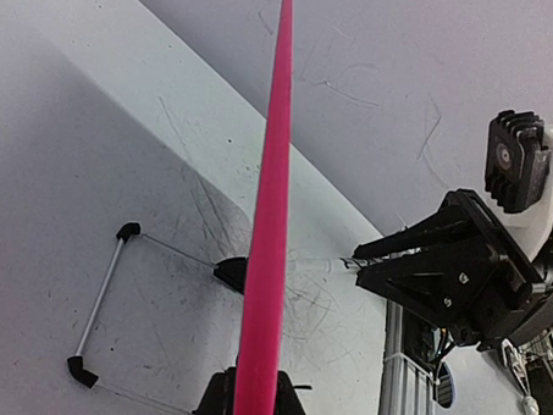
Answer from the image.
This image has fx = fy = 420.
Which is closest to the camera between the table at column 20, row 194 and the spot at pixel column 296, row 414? the spot at pixel column 296, row 414
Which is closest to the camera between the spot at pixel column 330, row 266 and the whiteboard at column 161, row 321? the whiteboard at column 161, row 321
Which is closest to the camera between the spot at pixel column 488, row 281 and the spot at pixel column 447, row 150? the spot at pixel column 488, row 281
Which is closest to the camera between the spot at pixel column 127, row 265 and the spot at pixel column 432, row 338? the spot at pixel column 127, row 265
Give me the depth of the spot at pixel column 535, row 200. 210 millimeters
